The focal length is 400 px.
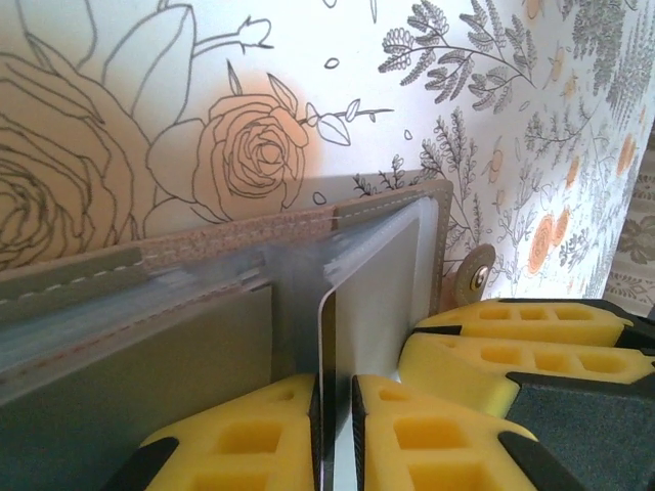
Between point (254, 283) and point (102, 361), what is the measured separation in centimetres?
2.8

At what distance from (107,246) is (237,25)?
0.044 meters

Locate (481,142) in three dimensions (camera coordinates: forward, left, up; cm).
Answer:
(15.0, -5.7, 3.9)

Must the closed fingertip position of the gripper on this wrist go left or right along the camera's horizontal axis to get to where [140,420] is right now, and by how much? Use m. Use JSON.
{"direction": "left", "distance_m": 0.032}

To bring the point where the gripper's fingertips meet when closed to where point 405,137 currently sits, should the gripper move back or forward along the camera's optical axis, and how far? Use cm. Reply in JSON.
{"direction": "forward", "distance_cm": 2.0}

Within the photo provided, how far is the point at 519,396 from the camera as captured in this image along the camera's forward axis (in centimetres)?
9.2

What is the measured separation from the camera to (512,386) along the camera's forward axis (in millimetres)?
92

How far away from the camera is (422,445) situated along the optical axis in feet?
0.230

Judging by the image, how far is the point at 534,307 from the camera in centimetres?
13.6

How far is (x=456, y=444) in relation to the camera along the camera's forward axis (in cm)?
6.7

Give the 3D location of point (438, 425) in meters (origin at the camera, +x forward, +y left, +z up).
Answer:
(0.069, -0.019, -0.031)

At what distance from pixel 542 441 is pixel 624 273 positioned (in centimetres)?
57.4

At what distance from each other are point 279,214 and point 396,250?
0.123 feet

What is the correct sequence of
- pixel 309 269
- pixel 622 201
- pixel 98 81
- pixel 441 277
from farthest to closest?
pixel 622 201 → pixel 441 277 → pixel 309 269 → pixel 98 81

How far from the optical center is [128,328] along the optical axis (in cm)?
5.8

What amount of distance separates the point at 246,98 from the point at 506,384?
8.5 centimetres

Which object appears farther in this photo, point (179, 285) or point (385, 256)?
point (385, 256)

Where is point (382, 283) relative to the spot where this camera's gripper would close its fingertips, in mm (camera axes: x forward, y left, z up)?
(11, -12, 24)

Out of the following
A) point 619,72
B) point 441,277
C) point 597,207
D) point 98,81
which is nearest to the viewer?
point 98,81

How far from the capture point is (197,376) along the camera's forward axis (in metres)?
0.068

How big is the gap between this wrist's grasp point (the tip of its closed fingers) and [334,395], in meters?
0.001

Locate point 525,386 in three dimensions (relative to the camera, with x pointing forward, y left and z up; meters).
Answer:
(0.091, -0.045, -0.032)

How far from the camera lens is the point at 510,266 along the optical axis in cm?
21.3

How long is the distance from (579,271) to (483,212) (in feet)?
0.854

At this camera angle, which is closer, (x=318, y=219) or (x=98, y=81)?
(x=98, y=81)

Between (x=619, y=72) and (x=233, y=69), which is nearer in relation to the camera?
(x=233, y=69)

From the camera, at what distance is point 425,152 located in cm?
12.4
